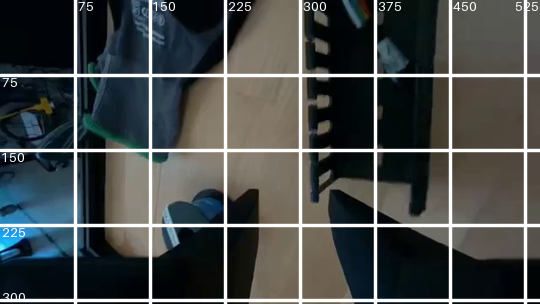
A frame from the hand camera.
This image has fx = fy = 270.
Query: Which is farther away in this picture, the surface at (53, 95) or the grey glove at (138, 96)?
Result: the surface at (53, 95)
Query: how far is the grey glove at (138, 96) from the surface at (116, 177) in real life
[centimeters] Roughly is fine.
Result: about 14 cm
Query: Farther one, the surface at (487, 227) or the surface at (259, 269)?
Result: the surface at (259, 269)
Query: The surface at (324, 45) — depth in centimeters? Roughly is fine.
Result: about 16 cm
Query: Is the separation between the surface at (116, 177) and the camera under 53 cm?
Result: yes
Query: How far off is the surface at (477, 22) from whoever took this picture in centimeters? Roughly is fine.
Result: about 13 cm
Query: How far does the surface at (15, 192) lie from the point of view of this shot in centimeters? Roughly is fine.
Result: about 302 cm
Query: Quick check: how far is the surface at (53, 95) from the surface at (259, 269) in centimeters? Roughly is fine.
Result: about 239 cm
